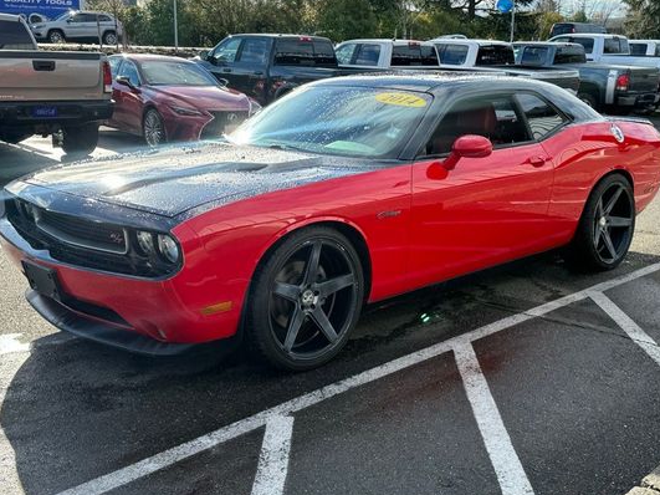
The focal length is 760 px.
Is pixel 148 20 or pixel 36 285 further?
pixel 148 20

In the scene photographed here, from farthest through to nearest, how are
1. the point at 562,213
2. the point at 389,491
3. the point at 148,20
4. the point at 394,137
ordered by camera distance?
the point at 148,20
the point at 562,213
the point at 394,137
the point at 389,491

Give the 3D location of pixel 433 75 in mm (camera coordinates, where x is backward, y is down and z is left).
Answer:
(-5201, -1184, -709)

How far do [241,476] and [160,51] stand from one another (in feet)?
80.3

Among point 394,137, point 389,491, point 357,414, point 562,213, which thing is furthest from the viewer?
point 562,213

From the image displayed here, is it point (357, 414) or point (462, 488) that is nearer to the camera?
point (462, 488)

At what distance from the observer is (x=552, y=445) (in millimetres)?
3236

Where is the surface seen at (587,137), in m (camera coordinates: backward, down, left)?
(-5.46, -0.79, -1.86)

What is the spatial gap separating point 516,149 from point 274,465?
9.20 ft

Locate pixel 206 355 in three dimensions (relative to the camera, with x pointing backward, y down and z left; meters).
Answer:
(-3.63, 0.51, 0.58)

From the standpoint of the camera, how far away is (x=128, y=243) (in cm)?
343

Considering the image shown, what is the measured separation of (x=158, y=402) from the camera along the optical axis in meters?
3.57

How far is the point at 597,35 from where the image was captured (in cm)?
2176

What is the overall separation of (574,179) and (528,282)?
814 mm

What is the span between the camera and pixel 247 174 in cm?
387

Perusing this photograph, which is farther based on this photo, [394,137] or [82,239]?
[394,137]

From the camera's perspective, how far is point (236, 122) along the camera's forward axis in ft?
36.4

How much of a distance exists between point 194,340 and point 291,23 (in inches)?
1318

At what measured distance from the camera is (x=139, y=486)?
288 centimetres

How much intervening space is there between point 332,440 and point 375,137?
6.24 ft

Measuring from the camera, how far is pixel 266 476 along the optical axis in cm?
296

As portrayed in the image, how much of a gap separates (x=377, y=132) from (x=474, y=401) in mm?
1682

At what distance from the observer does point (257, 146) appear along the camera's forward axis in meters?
4.75
